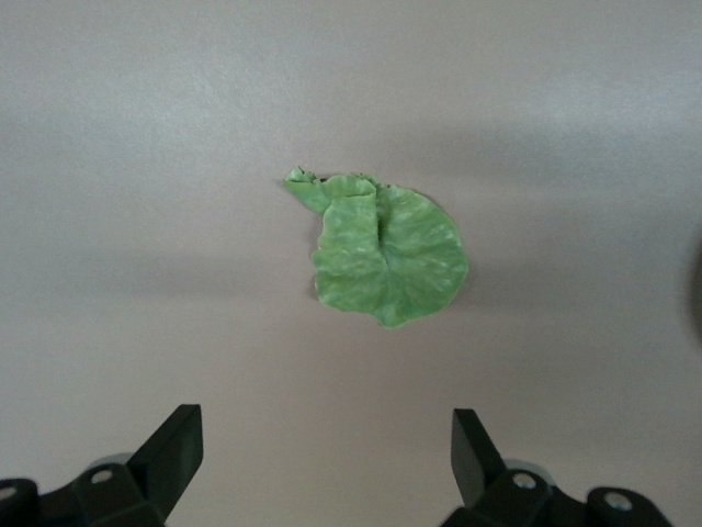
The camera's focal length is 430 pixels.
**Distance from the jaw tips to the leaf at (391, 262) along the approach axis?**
The leaf at (391, 262) is 15.1 centimetres ahead.

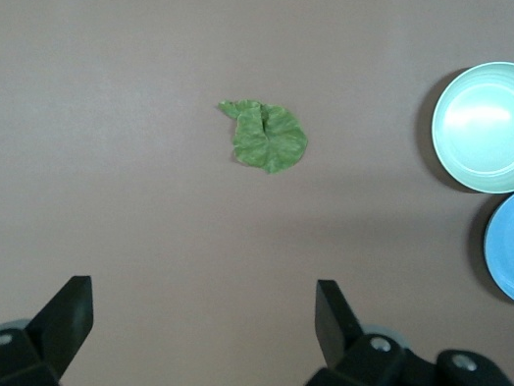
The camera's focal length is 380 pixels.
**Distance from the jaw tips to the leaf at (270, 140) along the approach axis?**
The leaf at (270, 140) is 42.9 centimetres ahead.

